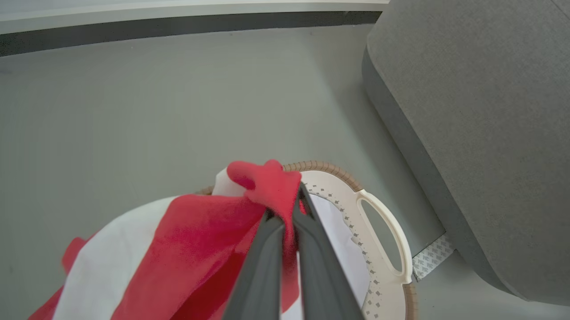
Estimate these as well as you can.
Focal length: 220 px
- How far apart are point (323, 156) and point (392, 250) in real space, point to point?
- A straight line from point (323, 156) to point (392, 250) would be 22.9 centimeters long.
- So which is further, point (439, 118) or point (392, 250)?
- Given point (439, 118) and point (392, 250), the farther one from the lens is point (392, 250).
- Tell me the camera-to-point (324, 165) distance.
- From the lens, point (324, 165) is about 26.5 centimeters away.
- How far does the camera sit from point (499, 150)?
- Along the camera's viewing axis, point (499, 150) is 28.2 centimeters out.
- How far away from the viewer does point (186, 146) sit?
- The estimated depth of point (186, 146) from the camera is 38.4 centimeters.
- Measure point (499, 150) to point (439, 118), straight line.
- The actual distance between point (499, 150) and point (439, 118) is close to 9.2 centimeters.
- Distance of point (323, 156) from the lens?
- Measured from the camera, point (323, 156) is 44.8 centimeters away.
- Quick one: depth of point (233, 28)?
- The range from the camera to point (233, 28) is 50.6 centimeters.
